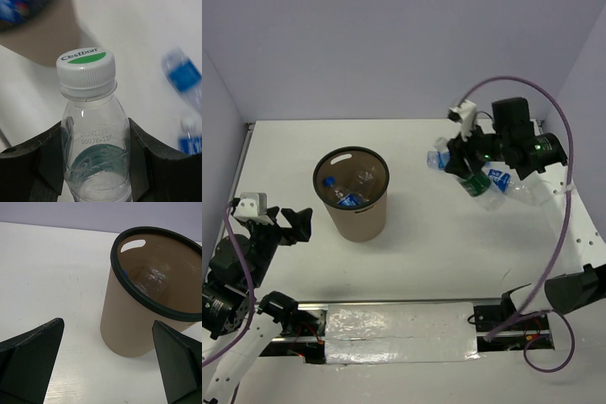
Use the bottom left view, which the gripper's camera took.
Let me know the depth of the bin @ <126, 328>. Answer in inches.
roughly 11.2 inches

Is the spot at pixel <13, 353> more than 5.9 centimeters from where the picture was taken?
yep

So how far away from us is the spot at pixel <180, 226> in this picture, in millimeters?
roughly 698 millimeters

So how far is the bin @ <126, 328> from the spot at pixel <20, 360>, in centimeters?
roughly 21.7 centimeters

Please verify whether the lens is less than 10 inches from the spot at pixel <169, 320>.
yep

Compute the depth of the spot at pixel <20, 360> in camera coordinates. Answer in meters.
roughly 0.086 meters

